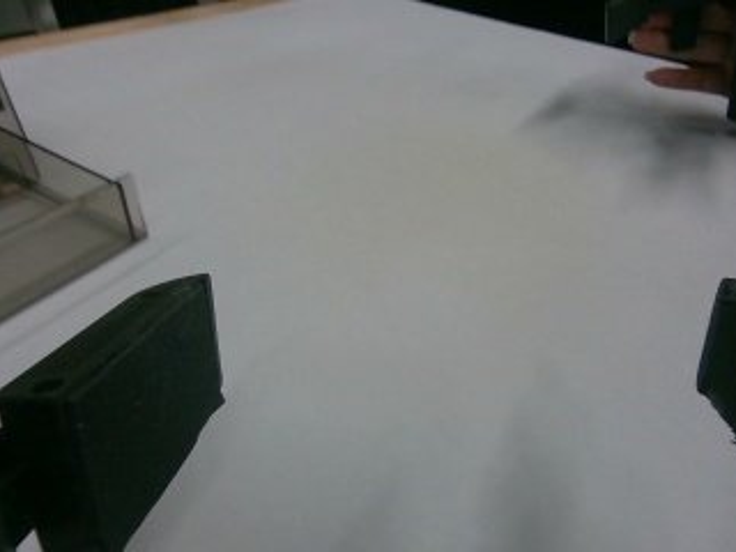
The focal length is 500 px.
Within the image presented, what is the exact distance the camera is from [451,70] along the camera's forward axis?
42.7 centimetres

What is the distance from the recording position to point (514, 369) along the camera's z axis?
0.587ft

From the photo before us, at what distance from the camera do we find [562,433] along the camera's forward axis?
6.25 inches

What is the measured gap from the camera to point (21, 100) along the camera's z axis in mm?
321

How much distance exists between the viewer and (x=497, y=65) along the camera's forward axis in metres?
0.444

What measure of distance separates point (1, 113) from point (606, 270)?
0.903ft

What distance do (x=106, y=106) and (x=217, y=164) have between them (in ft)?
0.334

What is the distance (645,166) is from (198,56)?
0.342 metres

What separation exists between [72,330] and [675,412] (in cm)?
21.4

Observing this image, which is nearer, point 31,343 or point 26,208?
point 31,343

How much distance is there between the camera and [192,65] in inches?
15.27

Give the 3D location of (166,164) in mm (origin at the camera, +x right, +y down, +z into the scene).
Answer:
(-106, -59, 274)

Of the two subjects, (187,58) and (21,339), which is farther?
(187,58)

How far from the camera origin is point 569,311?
7.99 inches

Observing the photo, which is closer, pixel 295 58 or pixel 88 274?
pixel 88 274

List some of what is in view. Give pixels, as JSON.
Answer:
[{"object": "box", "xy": [5, 219]}]

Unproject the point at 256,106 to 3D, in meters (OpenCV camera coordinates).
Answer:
(-0.073, -0.112, 0.339)

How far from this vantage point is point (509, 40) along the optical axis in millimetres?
514
